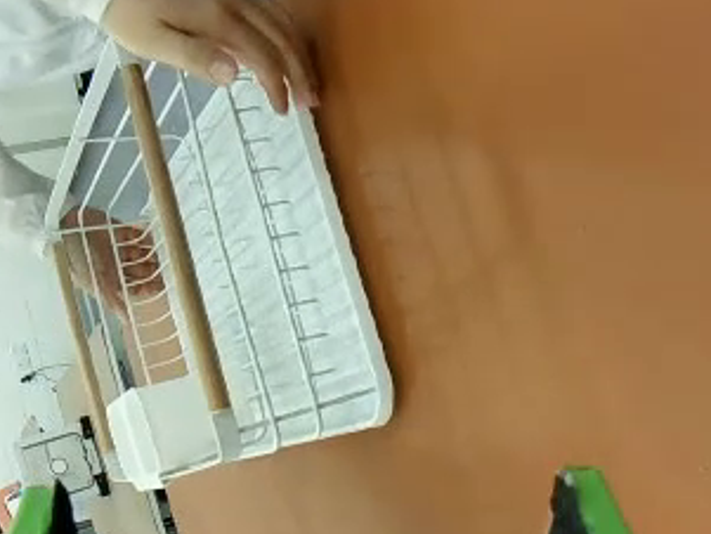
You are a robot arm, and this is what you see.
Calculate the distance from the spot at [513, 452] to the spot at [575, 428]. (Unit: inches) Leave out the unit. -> 2.5
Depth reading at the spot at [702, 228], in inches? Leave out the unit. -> 13.9
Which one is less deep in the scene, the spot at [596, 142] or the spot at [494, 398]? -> spot at [596, 142]
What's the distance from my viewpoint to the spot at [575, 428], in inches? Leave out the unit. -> 17.7
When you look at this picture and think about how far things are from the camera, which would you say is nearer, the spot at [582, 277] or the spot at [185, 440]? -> spot at [582, 277]
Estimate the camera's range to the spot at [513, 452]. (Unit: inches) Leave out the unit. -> 19.7
